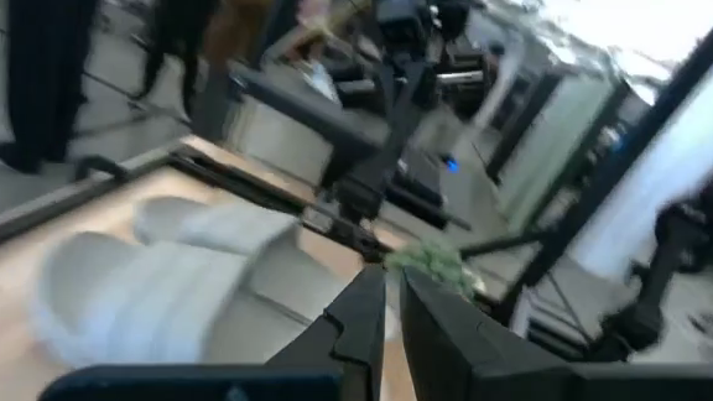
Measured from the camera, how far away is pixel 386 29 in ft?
1.422

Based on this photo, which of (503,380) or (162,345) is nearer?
(503,380)

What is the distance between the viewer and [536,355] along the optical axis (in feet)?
0.197

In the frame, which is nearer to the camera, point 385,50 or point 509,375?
point 509,375

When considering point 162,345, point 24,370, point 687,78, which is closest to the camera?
point 162,345

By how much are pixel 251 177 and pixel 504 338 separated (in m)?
0.703

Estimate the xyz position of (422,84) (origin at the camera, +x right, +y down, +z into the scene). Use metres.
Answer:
(0.072, -0.126, 0.440)

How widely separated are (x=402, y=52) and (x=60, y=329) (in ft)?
1.290

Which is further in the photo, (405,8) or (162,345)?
(405,8)

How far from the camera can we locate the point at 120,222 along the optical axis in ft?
1.750

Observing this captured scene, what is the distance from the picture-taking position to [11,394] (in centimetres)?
31.9

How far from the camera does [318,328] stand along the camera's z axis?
68 mm

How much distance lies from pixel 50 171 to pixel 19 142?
0.173m

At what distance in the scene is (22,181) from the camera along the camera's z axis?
1.656 meters

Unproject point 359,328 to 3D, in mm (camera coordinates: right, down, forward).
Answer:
(1, 22, 68)

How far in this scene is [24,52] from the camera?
1448 mm

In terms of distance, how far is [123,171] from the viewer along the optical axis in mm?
608

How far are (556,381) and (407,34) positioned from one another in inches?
17.21

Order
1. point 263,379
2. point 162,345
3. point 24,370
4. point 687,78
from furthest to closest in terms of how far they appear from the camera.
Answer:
1. point 687,78
2. point 24,370
3. point 162,345
4. point 263,379

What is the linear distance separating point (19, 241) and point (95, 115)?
7.109 ft

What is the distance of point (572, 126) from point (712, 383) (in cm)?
292.7

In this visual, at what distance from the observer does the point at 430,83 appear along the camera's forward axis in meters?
0.443

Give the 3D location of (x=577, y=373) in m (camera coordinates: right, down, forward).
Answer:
(0.020, 0.015, 0.035)
